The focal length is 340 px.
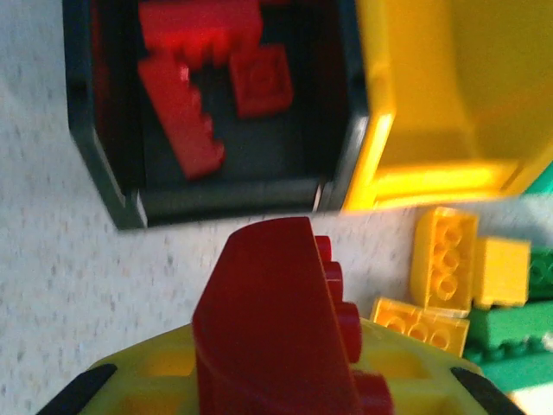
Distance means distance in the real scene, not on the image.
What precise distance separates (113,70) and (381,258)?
7.49 inches

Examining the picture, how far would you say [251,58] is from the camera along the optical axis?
19.3cm

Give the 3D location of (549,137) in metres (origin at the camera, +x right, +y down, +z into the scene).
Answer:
(0.149, -0.038, 0.182)

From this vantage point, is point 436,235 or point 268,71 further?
point 436,235

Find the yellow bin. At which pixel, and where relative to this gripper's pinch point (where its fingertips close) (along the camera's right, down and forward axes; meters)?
(432, 86), offset (0.109, -0.119, 0.143)

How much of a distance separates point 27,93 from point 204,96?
0.101 metres

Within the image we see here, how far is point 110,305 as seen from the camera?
0.641ft

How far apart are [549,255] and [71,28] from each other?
11.86 inches

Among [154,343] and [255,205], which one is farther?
[255,205]

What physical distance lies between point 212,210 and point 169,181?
0.142 ft

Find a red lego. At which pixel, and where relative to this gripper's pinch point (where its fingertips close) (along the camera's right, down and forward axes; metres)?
(276, 328), offset (-0.001, -0.013, -0.035)

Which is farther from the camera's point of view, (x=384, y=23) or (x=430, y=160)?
(x=430, y=160)

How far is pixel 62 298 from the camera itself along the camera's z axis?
19.1 centimetres

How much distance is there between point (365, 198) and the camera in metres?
0.183

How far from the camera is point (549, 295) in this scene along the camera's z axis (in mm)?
223

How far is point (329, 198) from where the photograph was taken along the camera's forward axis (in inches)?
7.06

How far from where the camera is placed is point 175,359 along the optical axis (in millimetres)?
71

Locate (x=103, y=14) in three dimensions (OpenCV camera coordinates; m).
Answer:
(-0.075, -0.084, 0.144)

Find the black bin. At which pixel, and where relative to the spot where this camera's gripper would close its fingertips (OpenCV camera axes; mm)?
(104, 164), offset (-72, -52, 44)

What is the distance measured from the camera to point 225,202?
17.4 centimetres
